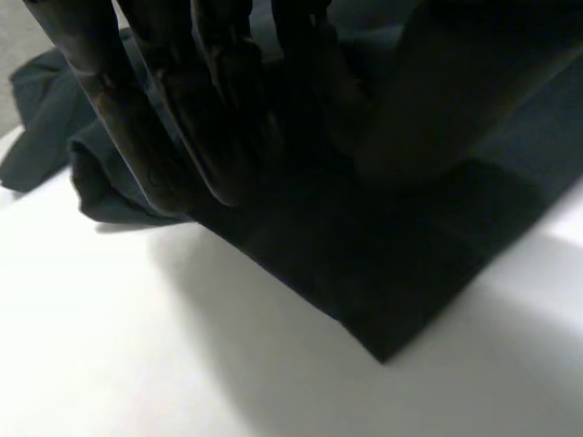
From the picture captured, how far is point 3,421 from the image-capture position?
0.15 metres

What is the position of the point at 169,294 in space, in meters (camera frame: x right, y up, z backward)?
(-0.047, -0.029, -0.162)

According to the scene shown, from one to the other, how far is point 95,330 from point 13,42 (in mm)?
574

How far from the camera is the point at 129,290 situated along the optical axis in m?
0.17

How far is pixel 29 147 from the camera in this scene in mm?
308

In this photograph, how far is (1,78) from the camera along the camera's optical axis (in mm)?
567

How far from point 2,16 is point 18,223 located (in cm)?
42.8

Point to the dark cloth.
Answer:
(393, 257)

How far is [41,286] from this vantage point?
208 mm

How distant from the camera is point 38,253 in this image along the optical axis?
0.774 feet

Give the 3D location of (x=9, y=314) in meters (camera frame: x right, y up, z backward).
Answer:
(-0.136, -0.046, -0.201)

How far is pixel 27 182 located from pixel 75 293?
17.4cm

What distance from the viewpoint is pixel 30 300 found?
0.20 m

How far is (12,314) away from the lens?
0.20 m
